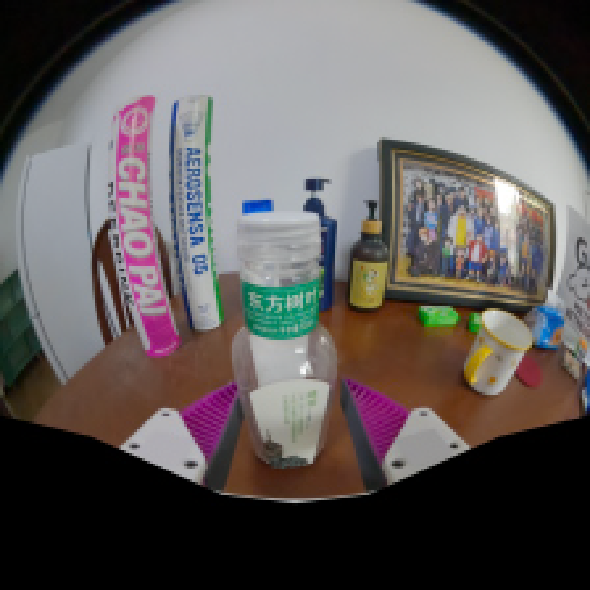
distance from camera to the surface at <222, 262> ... 0.62 m
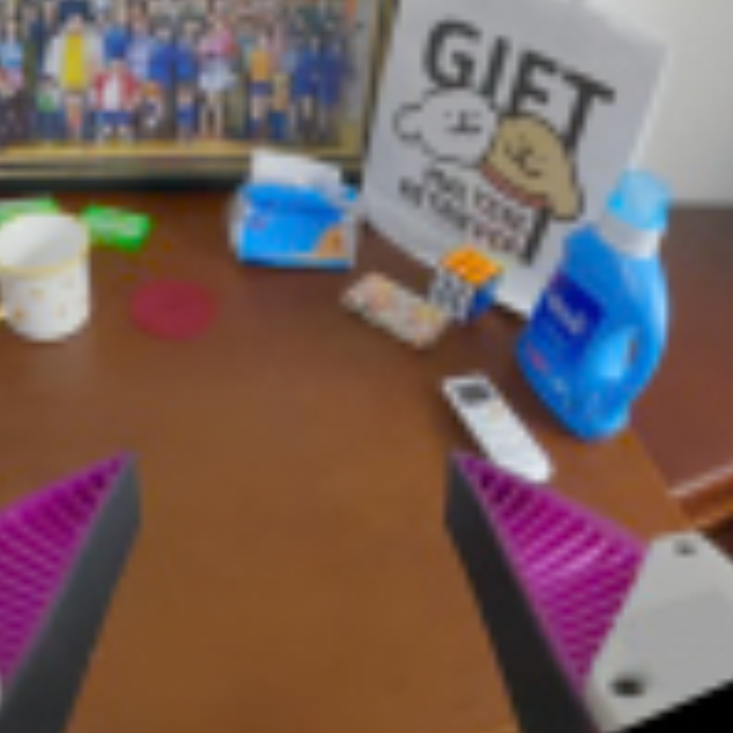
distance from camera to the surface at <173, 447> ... 0.51 m
